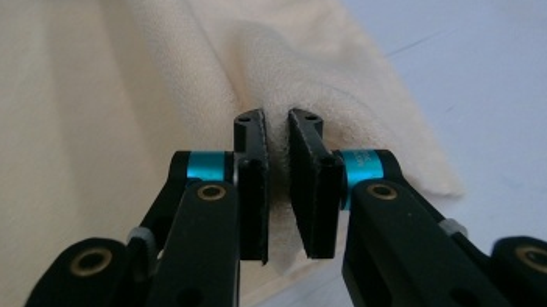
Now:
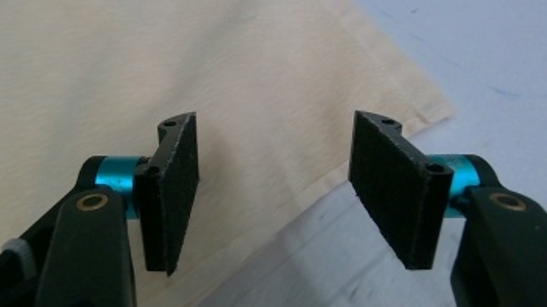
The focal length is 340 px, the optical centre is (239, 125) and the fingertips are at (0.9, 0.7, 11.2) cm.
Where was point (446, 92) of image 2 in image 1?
[465, 175]
